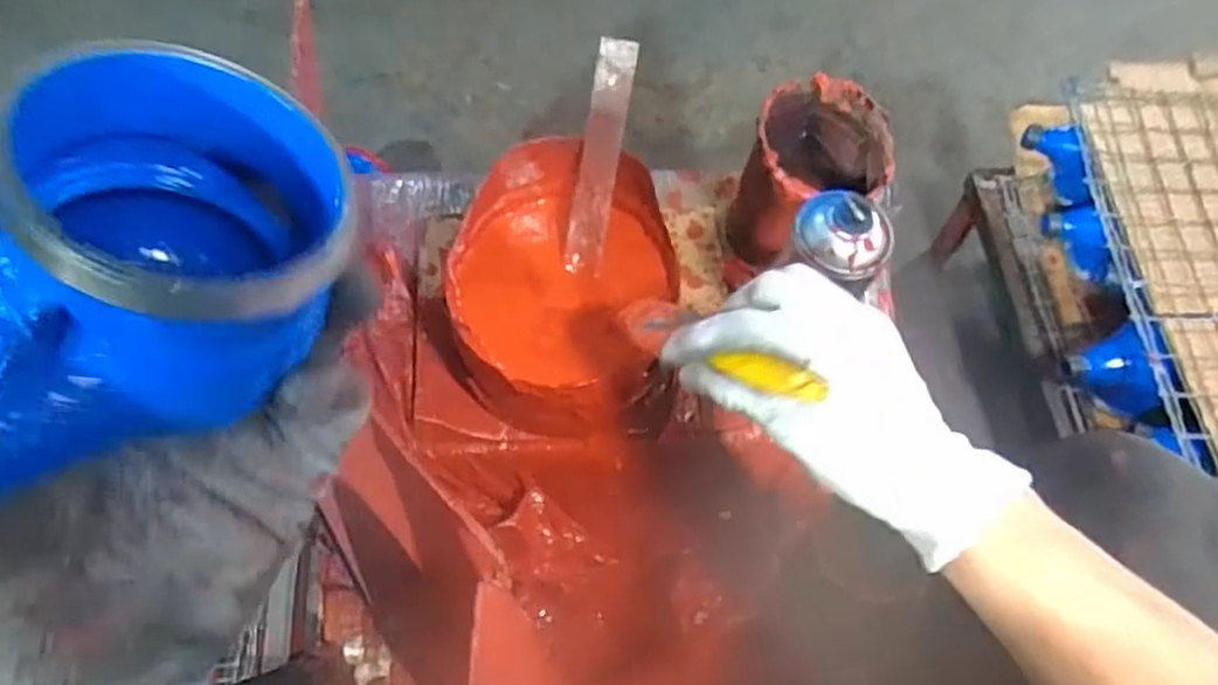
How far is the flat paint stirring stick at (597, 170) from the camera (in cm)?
54.5
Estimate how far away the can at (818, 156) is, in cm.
63.5
